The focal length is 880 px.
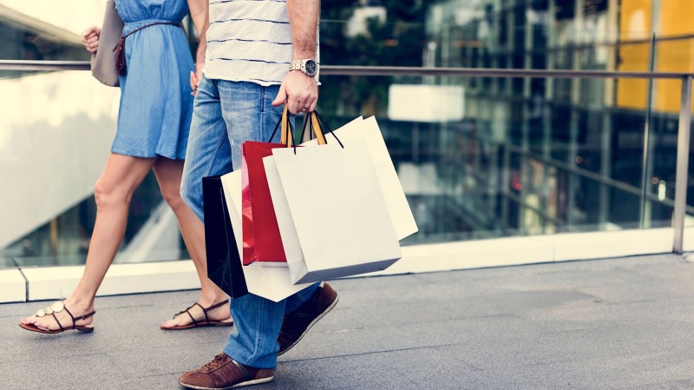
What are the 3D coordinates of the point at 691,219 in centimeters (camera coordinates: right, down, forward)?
(239, 17, 607)

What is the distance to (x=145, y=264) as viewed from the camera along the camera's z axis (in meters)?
4.42

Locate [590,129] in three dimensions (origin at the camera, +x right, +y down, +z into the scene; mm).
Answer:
(5106, -1365, 18375)

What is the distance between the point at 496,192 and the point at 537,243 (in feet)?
66.6

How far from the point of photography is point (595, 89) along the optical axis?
44.3ft

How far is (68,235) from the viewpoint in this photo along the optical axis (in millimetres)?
4629

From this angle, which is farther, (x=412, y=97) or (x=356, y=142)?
(x=412, y=97)

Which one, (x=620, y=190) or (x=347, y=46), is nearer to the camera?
(x=347, y=46)

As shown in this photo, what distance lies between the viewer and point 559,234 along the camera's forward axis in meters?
5.52

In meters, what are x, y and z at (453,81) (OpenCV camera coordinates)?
(1.01, -1.08, 8.34)

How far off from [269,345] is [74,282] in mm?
1629

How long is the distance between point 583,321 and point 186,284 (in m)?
1.85

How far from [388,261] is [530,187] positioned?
65.9 feet

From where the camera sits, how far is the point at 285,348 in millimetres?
2926

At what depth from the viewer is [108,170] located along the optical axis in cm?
335

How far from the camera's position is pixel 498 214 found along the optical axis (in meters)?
29.8

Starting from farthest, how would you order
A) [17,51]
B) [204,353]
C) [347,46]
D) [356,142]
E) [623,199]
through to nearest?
[623,199] → [347,46] → [17,51] → [204,353] → [356,142]

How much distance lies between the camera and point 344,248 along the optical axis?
2.36 meters

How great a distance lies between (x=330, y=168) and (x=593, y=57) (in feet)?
25.4

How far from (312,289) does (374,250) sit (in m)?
0.61

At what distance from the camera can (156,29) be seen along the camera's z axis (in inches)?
131

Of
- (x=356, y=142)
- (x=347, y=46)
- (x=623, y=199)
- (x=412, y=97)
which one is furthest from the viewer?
(x=623, y=199)

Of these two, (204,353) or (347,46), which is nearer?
(204,353)
